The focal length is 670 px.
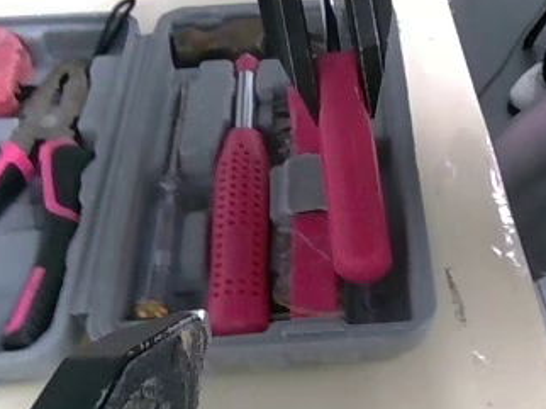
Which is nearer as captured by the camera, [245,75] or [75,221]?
[75,221]

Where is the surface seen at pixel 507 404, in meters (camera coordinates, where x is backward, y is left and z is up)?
(-0.212, -0.079, -0.067)

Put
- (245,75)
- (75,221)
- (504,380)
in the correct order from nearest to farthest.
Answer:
(504,380)
(75,221)
(245,75)

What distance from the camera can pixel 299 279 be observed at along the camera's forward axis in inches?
9.16

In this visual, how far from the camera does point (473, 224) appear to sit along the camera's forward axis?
0.261 meters

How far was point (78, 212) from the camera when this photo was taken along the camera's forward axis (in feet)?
0.869

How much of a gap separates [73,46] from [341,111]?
0.527 ft

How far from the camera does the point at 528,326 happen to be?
0.749 ft

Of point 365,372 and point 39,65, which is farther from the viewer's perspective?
point 39,65

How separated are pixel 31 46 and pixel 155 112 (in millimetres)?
88

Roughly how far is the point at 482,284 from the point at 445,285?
1.4 centimetres

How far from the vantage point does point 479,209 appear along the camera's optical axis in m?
0.265

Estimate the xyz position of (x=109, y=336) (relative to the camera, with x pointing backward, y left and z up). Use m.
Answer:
(-0.086, 0.020, -0.017)

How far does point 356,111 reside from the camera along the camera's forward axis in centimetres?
24.7

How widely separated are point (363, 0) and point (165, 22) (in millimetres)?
128

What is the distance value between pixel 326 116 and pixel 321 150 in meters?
0.013

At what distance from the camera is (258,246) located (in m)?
0.244

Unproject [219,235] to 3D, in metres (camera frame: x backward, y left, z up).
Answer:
(-0.250, 0.019, -0.012)

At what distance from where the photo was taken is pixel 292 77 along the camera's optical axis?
256mm

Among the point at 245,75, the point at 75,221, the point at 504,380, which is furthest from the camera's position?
the point at 245,75

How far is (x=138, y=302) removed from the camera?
0.800 ft

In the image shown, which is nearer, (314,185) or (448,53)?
(314,185)

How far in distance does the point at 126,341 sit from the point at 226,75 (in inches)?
9.31
